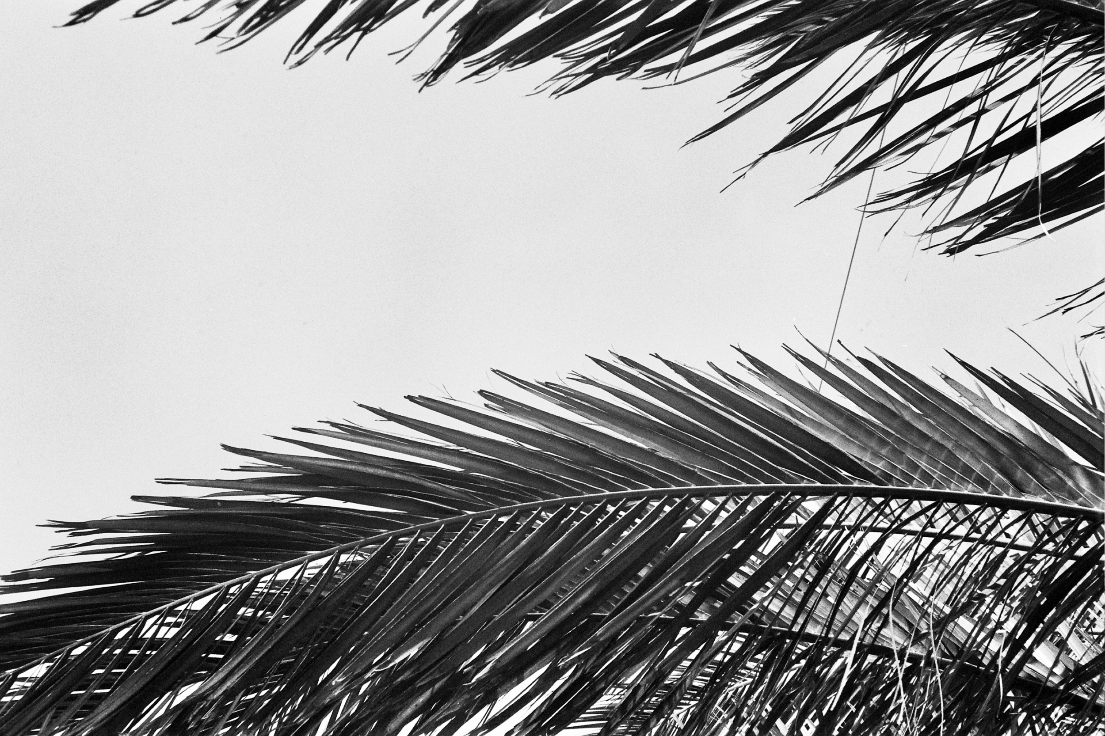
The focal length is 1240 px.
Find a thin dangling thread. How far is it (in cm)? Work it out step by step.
Pixel: (847, 278)
Edges: (818, 392), (873, 169)
Span in the image = sqrt((873 - 818)^2 + (392 - 169)^2) = 230 px
Actual span: about 43.0 cm
Depth = focal length * actual span / span in the image = 1240 * 43.0 / 230 = 231.8 cm
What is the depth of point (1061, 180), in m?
2.42
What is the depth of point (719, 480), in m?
2.01
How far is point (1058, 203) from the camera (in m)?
2.44
